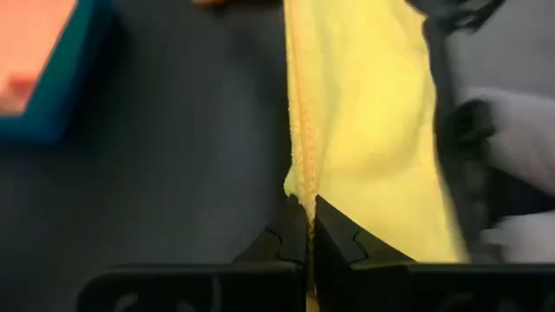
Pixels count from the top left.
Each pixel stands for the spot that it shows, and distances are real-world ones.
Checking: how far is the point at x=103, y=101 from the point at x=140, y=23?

136 millimetres

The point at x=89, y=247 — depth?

295 millimetres

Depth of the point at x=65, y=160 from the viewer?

327 millimetres

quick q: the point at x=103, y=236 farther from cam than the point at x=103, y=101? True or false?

false

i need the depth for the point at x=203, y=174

331 millimetres

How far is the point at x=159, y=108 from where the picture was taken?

359 millimetres

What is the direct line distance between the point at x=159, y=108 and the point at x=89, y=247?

177 millimetres

